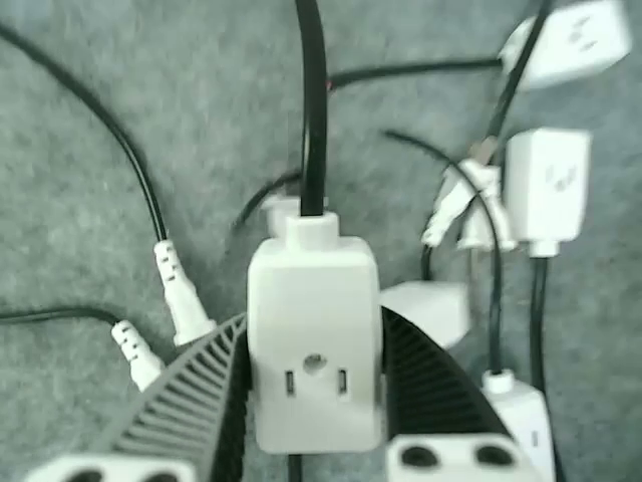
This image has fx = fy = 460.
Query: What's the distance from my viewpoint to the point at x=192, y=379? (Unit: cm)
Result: Around 9.5 cm.
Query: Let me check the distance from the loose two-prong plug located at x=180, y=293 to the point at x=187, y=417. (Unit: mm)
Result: 80 mm
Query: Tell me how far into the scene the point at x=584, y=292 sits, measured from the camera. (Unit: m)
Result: It's 0.212 m away.
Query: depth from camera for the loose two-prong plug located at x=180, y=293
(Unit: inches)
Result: Close to 6.3 in.
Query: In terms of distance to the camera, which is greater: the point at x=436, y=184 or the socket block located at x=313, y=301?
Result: Looks like the point at x=436, y=184.
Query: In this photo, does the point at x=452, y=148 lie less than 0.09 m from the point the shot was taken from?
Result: Nope
